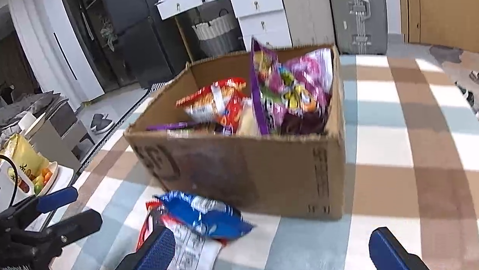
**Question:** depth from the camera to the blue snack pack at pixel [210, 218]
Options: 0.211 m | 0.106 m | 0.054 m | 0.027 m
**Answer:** 0.211 m

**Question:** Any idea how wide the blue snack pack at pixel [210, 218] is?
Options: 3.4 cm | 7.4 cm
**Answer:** 3.4 cm

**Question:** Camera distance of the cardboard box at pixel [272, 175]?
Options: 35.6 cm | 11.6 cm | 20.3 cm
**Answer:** 20.3 cm

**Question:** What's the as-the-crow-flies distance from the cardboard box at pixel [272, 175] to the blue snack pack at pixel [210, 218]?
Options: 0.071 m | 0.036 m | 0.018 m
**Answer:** 0.071 m

